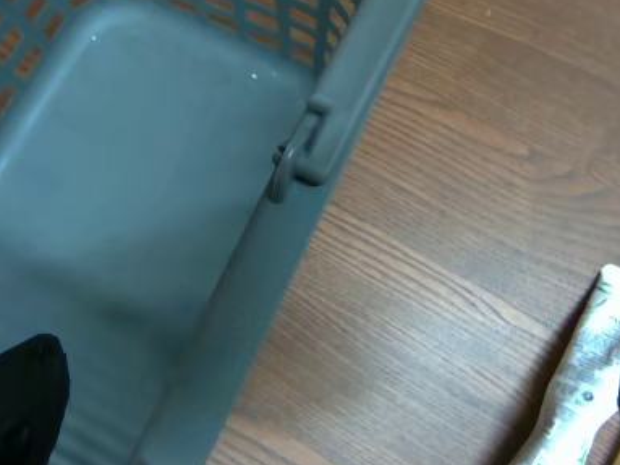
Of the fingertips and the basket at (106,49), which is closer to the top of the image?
the basket at (106,49)
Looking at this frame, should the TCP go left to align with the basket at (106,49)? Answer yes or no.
yes
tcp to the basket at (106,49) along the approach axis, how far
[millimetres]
353 millimetres
